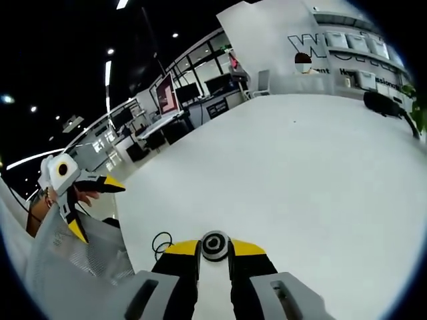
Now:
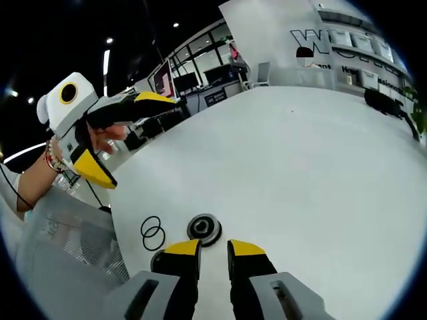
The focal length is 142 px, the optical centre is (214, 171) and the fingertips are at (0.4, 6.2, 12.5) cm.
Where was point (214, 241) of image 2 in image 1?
[225, 256]
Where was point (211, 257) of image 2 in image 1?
[222, 270]
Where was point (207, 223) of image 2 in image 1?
[218, 240]
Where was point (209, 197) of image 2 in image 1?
[215, 208]
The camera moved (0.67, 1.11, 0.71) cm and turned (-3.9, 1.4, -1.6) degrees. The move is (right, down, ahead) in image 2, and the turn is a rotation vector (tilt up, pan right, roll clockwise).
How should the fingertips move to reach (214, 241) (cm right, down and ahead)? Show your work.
Match in image 1: (225, 256)
Lens distortion: too large to triangulate
Depth by eye ≈ 15.2 cm
Right of the camera ≈ 0.0 cm
Down from the camera ≈ 8.2 cm
Offset = (right, down, depth) − fingertips = (0.0, 8.2, 15.2) − (0.4, 6.2, 12.5) = (-0.4, 2.0, 2.7) cm
If I closed now, would that point be between the fingertips? no
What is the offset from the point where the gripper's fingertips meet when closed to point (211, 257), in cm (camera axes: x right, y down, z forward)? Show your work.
Match in image 1: (222, 270)
Lens distortion: too large to triangulate
Depth by eye ≈ 14.6 cm
Right of the camera ≈ -0.4 cm
Down from the camera ≈ 10.1 cm
Offset = (right, down, depth) − fingertips = (-0.4, 10.1, 14.6) − (0.4, 6.2, 12.5) = (-0.8, 3.9, 2.1) cm
If I closed now, would that point be between the fingertips? no
